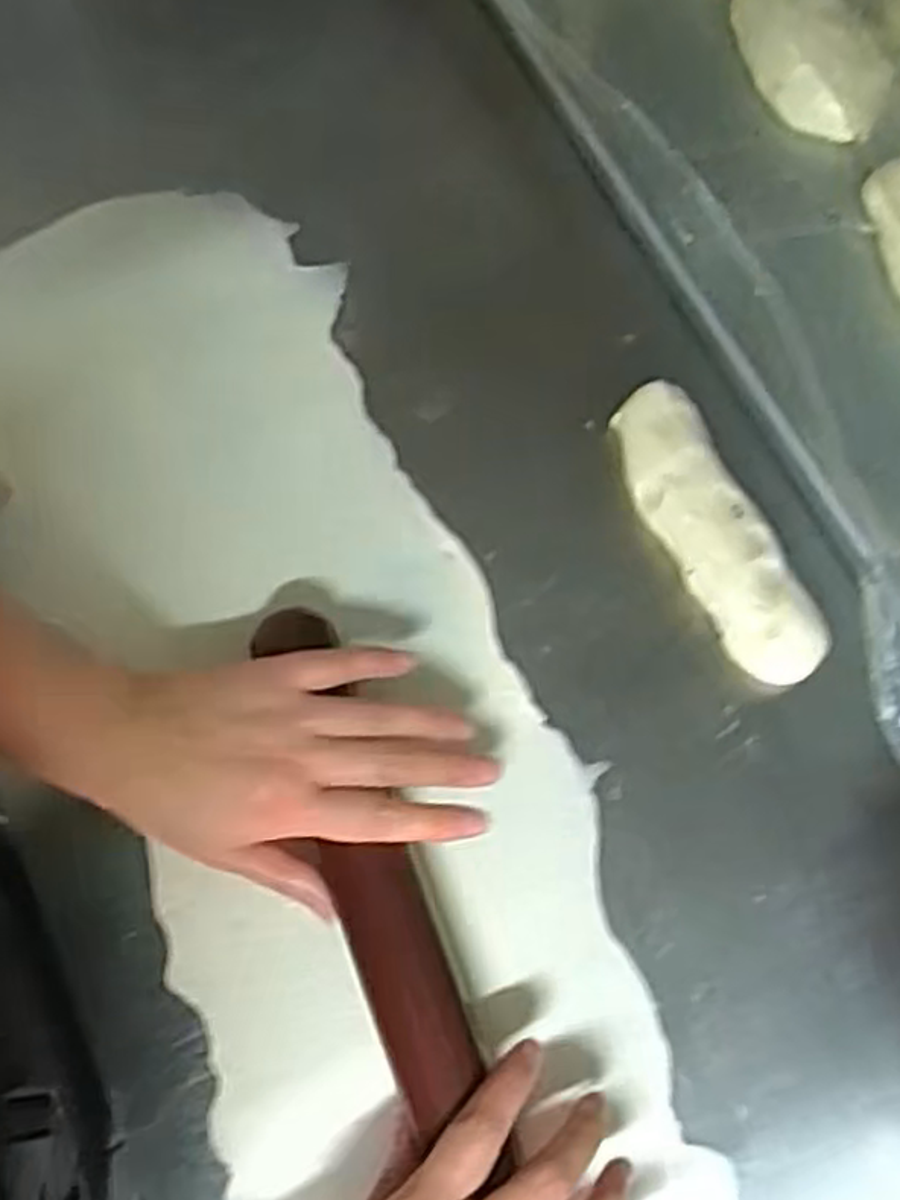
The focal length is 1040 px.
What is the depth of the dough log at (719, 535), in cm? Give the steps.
Edges: (628, 398), (803, 682)
Actual size: about 16.2 cm
Size in pixels = sqrt((803 - 628)^2 + (682 - 398)^2) = 334 px
Distance from the camera = focal length * actual size / size in pixels = 1040 * 16.2 / 334 = 50.4 cm
